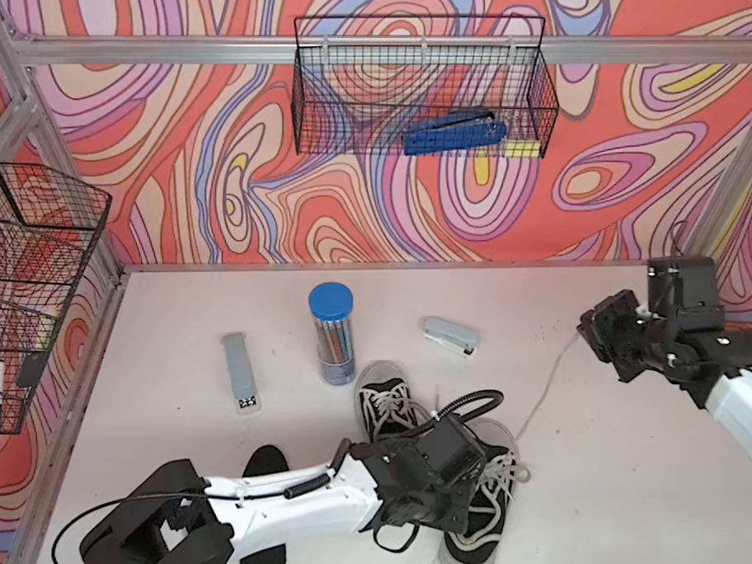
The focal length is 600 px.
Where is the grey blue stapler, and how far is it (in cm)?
(458, 340), 106.4 cm
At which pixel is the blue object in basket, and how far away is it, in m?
(482, 129), 0.882 m
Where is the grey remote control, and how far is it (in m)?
(243, 381), 0.976 m
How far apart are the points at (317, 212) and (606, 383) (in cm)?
63.9
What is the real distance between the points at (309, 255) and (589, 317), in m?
0.66
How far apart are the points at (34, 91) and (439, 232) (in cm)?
73.8
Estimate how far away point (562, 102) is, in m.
1.01
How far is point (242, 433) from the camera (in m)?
0.98
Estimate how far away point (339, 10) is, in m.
0.89
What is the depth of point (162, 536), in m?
0.50
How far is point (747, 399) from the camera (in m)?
0.52
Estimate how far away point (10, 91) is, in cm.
92.6
